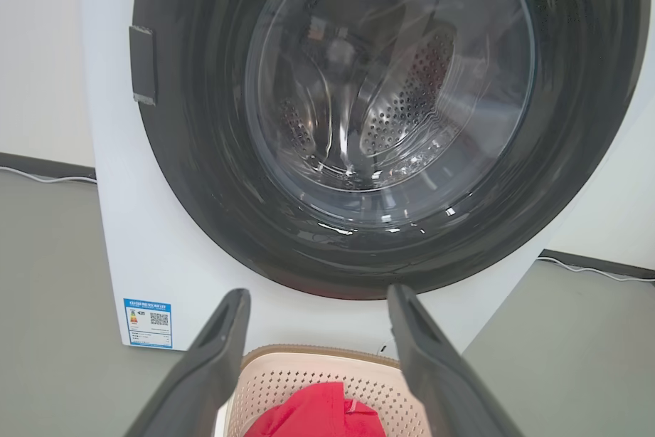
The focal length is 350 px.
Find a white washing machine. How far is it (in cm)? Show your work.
Position in the image: (351, 146)
Edge pixels: (97, 178), (588, 178)
Span in pixels = 588 − 97 = 491 px
Real span ≈ 55.9 cm
Depth = focal length × real span ÷ span in pixels = 350 × 55.9 ÷ 491 = 39.8 cm
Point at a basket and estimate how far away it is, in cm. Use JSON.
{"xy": [282, 367], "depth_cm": 50.5}
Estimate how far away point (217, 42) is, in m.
0.313
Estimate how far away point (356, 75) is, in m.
0.382
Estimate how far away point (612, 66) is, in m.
0.320
